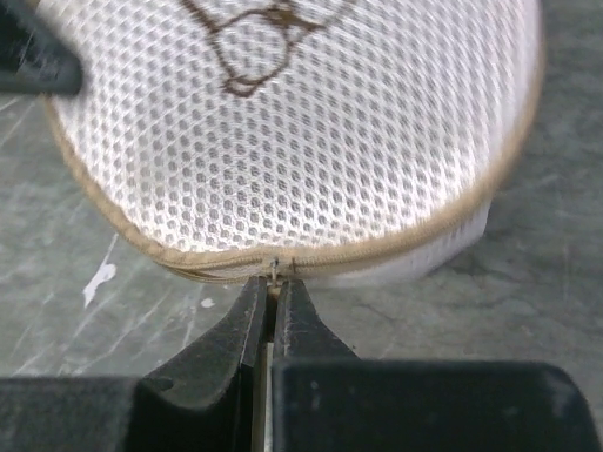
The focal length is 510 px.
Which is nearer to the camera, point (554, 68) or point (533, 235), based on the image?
point (533, 235)

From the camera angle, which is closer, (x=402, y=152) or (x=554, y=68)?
(x=402, y=152)

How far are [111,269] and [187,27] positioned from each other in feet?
0.728

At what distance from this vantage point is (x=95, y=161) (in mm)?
161

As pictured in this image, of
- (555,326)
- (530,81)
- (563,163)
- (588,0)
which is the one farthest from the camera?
(588,0)

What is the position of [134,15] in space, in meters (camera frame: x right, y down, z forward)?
(-0.054, -0.067, 0.162)

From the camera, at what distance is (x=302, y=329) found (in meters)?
0.100

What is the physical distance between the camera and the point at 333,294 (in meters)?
0.295

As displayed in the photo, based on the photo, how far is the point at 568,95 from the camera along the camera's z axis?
0.949ft

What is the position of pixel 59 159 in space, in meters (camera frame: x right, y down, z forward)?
(-0.182, -0.050, 0.381)

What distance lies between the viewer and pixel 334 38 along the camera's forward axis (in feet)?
0.509

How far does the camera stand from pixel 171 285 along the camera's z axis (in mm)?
325

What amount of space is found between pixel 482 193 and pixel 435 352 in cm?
14.6

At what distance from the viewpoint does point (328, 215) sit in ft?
0.490

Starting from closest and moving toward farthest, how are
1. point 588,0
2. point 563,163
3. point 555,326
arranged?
point 555,326 → point 563,163 → point 588,0

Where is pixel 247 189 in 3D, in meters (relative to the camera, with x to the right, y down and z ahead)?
(-0.016, -0.011, 0.153)

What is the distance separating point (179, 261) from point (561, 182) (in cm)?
21.9

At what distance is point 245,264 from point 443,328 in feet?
0.520

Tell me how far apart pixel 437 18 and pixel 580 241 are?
0.170 m

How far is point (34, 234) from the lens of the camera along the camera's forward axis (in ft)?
1.204

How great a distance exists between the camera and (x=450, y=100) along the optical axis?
0.491ft

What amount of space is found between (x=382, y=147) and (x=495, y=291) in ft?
0.509
